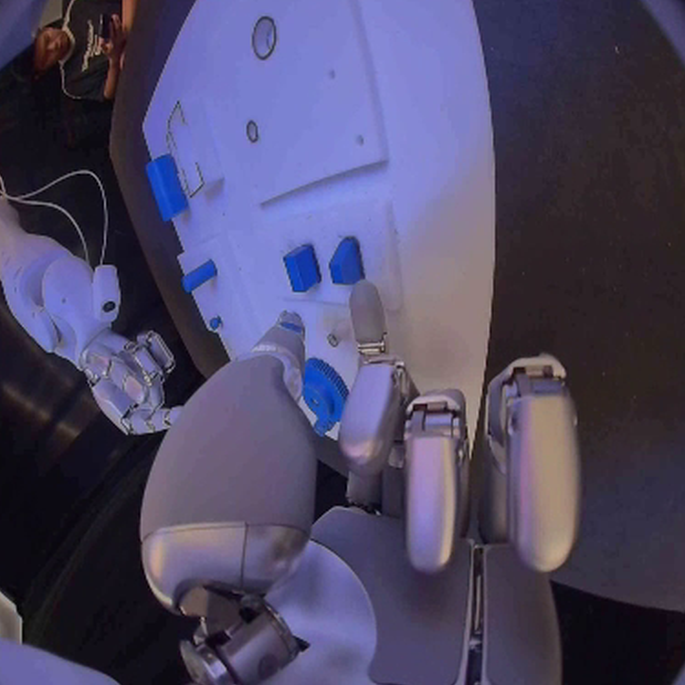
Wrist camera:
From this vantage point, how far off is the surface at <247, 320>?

269 millimetres

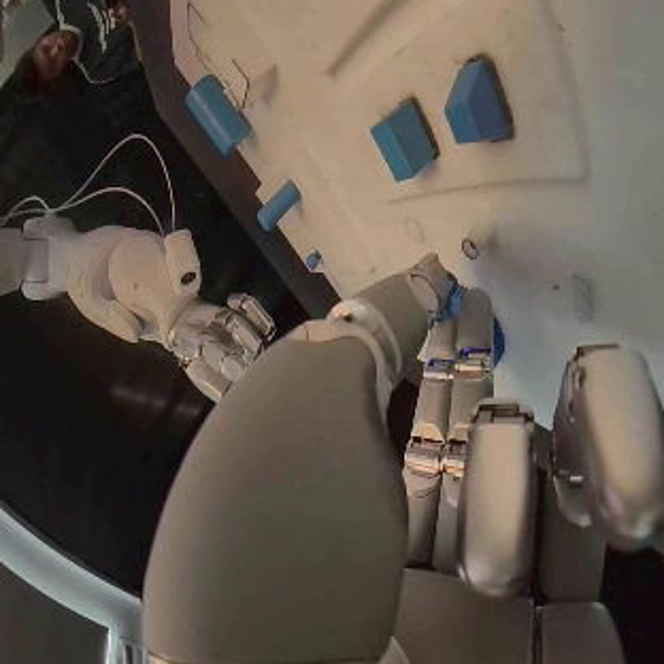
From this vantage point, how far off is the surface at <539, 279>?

114 millimetres

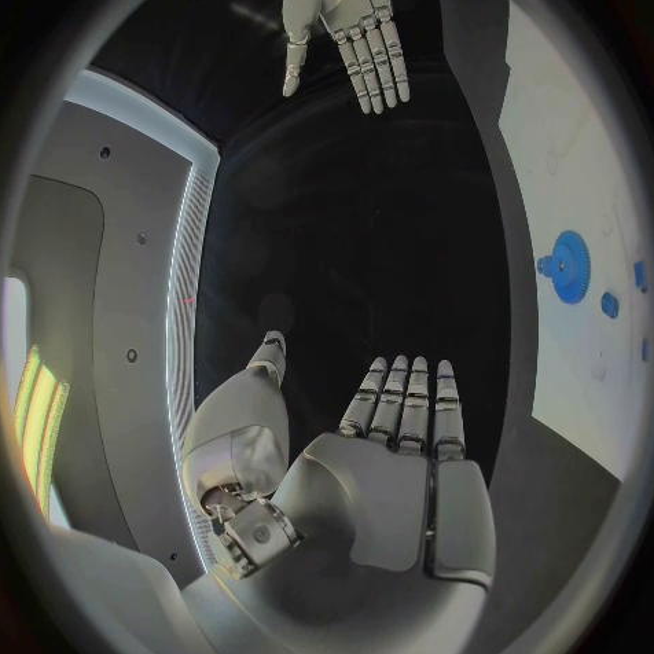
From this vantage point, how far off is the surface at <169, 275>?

1052 millimetres

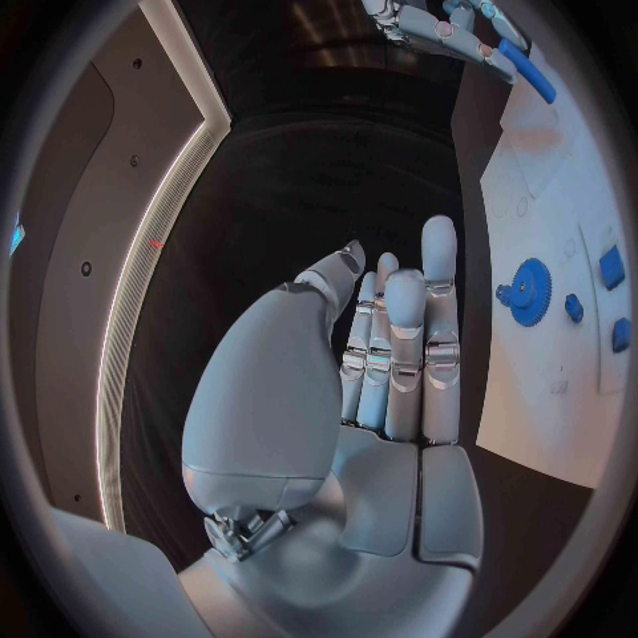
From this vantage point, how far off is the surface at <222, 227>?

831 millimetres

